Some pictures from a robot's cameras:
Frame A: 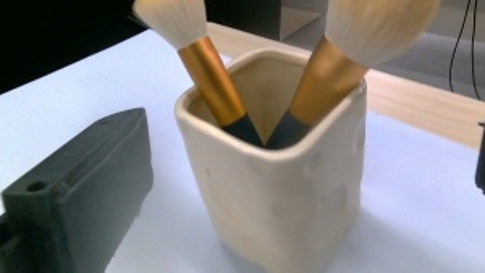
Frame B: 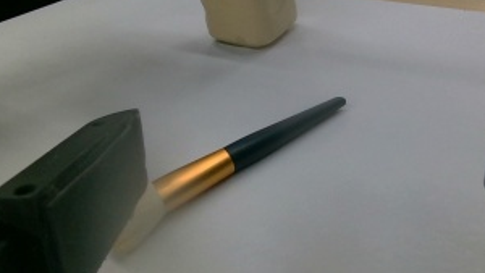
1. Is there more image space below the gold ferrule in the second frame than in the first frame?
No
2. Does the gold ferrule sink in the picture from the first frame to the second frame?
Yes
